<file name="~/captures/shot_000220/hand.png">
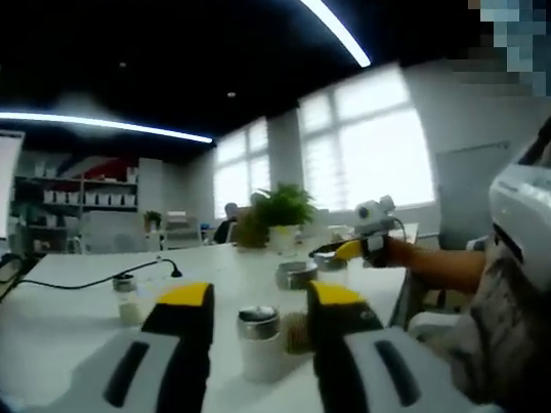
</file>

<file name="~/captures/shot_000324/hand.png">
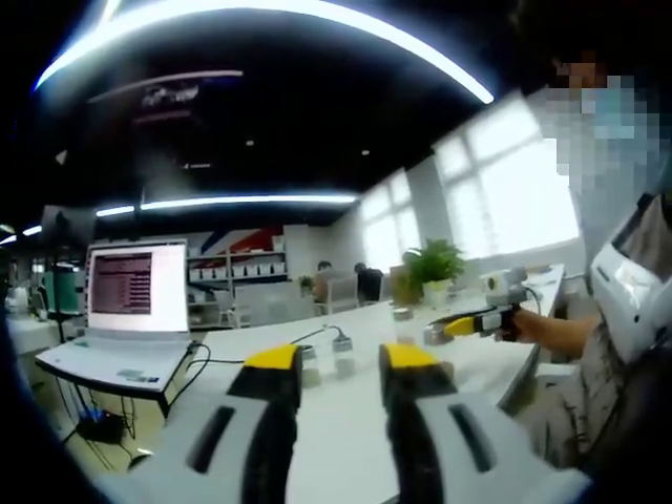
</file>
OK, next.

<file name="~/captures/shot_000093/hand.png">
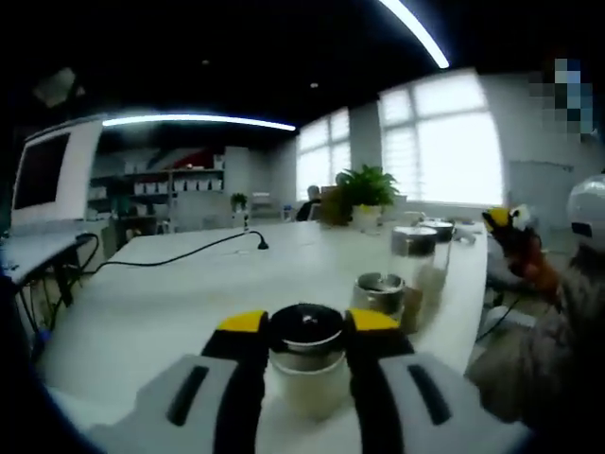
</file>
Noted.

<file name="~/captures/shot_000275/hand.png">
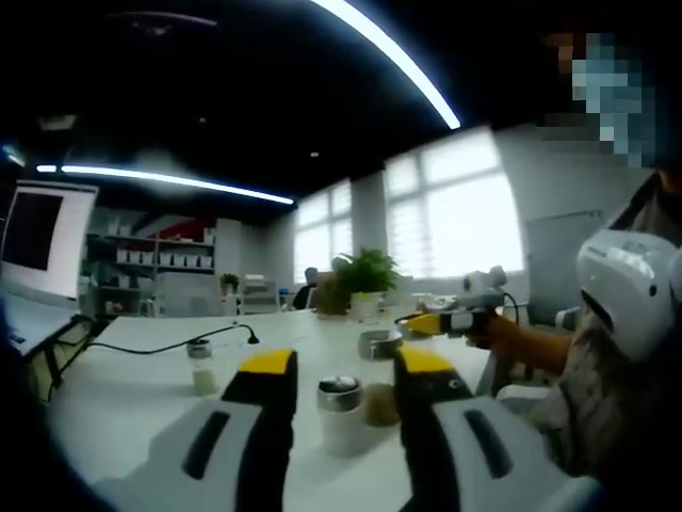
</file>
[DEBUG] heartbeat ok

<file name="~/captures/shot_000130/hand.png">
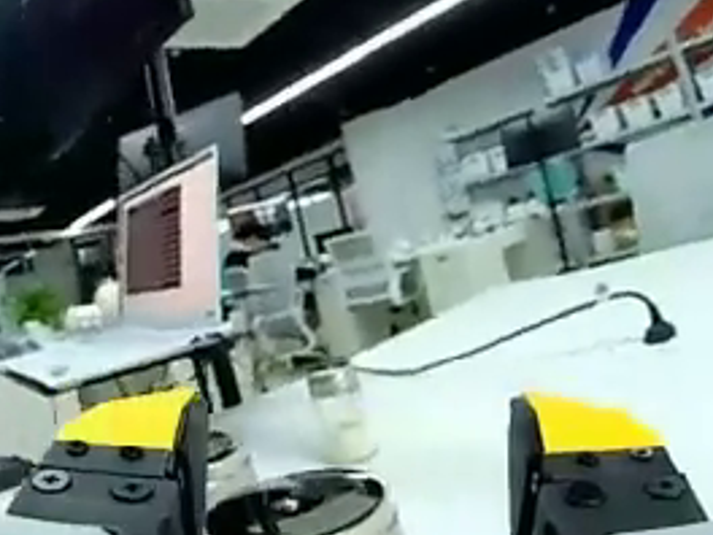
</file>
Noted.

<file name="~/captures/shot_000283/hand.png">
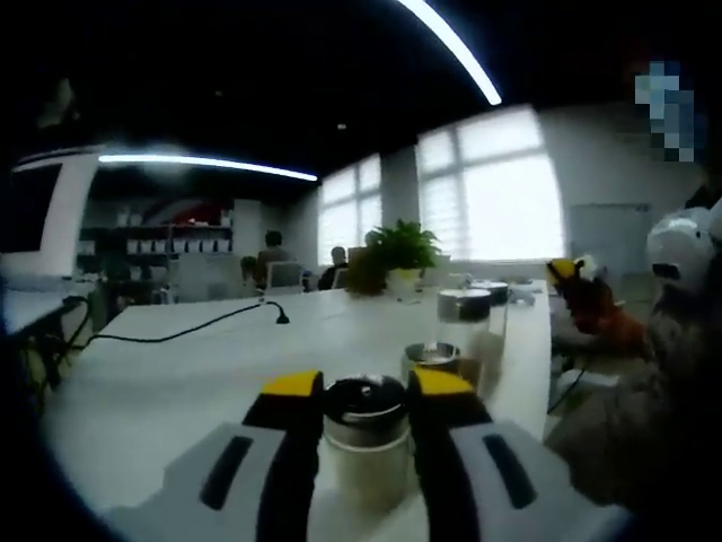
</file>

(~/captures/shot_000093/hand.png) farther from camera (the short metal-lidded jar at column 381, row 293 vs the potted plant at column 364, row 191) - The potted plant.
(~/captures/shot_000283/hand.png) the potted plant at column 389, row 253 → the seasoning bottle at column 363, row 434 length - 1.06 m.
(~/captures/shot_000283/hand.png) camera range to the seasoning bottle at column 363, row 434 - 0.09 m.
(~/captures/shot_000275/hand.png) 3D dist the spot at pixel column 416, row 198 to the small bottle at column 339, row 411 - 2.88 m.
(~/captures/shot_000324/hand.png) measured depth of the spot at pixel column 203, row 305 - 4.22 m.
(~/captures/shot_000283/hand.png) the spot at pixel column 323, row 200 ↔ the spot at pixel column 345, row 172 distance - 0.79 m.
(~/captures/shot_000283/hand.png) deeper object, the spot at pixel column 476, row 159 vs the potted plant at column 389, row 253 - The spot at pixel column 476, row 159.
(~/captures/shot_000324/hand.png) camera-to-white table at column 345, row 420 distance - 0.27 m.
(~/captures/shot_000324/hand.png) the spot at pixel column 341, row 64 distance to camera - 1.64 m.
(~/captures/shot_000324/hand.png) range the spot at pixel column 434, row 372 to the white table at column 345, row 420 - 0.29 m.
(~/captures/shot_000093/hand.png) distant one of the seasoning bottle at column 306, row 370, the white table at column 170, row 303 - The white table.
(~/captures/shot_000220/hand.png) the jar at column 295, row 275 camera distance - 0.25 m.
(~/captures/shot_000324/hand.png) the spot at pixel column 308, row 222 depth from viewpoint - 5.81 m.
